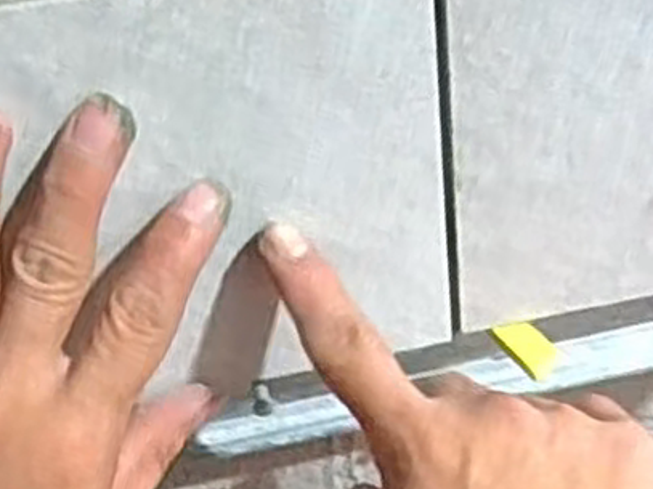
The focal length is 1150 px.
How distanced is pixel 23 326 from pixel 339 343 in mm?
89

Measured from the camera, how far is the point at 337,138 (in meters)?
0.342

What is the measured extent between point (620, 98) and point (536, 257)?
0.062m

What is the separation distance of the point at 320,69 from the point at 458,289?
99 millimetres

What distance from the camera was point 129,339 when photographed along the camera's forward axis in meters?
0.328

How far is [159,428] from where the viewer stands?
373mm

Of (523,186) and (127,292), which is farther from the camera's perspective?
(523,186)

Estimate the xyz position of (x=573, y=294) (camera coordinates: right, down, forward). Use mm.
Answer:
(87, 17, 400)

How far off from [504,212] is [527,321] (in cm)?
5.1

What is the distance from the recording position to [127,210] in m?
0.344

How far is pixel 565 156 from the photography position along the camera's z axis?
1.189 ft

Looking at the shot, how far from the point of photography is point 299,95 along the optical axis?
1.091 ft

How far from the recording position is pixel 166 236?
1.098 ft

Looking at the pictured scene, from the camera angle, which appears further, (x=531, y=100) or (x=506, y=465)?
(x=531, y=100)

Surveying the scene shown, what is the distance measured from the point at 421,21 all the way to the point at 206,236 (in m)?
0.086

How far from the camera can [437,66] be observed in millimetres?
335

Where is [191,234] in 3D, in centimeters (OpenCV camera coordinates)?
(-3.8, -0.2, 33.6)

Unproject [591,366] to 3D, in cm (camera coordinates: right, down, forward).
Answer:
(10.4, 4.8, 44.7)

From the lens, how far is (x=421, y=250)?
37.5 centimetres

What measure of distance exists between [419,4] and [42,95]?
10.5 centimetres

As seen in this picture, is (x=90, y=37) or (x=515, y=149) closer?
(x=90, y=37)
